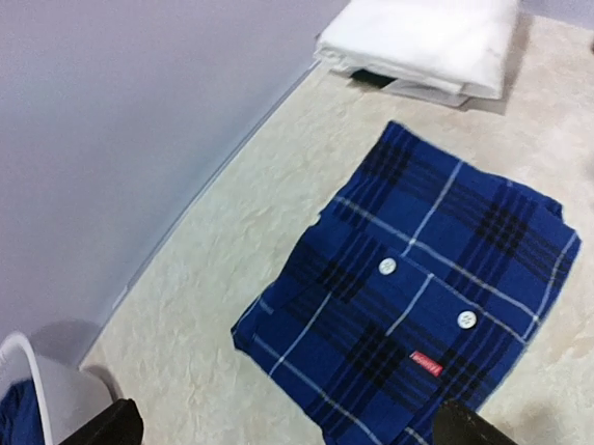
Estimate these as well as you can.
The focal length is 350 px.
(1) If a marble started at the plaid shirt at (430, 246) and rolled straight toward the right edge of the photo, would it cross the photo's centre line?
Solution: no
(2) Sweeping sideways from the photo's centre, which direction gets you to the edge without ever passing the plaid shirt at (430, 246), right or left?
Solution: left
(3) Dragging the small white button at (467, 318) to the left in the image: toward the centre or away from the centre?
Solution: toward the centre
(4) Which side of centre would the small white button at (467, 318) appear on in a copy of this photo wrongly mirrored left-to-right twice, left or right?
Solution: right
